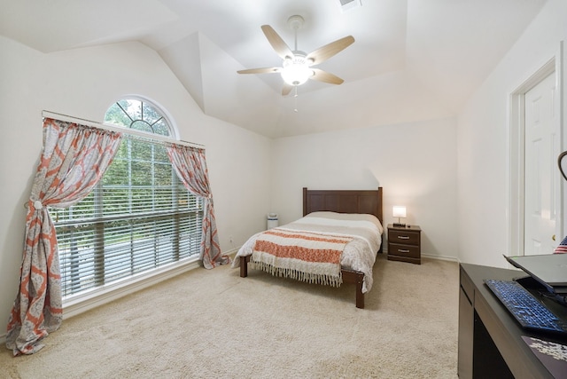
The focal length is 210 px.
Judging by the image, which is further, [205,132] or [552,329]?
[205,132]

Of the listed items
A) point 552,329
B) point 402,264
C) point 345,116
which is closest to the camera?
point 552,329

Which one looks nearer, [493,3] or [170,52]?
[493,3]

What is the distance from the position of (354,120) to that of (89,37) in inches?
158

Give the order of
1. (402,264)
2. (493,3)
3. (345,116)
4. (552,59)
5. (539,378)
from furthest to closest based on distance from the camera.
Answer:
(345,116) → (402,264) → (493,3) → (552,59) → (539,378)

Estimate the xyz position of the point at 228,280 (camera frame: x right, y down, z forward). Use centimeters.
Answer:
(-75, 124, 293)

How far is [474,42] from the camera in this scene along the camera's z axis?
211 cm

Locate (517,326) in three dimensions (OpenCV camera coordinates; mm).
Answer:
(822, 479, 754)

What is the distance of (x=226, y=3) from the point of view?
2.11 meters

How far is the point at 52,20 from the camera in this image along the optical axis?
5.83ft

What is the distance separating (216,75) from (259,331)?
324cm

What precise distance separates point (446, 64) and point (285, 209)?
12.7ft

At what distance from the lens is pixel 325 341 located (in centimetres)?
178

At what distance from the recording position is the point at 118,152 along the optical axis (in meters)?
2.55

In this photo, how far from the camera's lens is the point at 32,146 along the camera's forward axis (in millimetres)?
1909

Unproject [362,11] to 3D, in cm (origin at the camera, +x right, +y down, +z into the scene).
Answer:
(80, -179, 216)

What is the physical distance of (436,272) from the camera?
3172mm

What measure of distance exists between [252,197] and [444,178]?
145 inches

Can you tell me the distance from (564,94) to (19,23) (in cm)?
389

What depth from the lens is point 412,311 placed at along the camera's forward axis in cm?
219

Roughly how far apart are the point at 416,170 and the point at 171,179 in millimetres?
4220

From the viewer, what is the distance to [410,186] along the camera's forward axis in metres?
4.05

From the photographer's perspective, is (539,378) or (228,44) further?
(228,44)
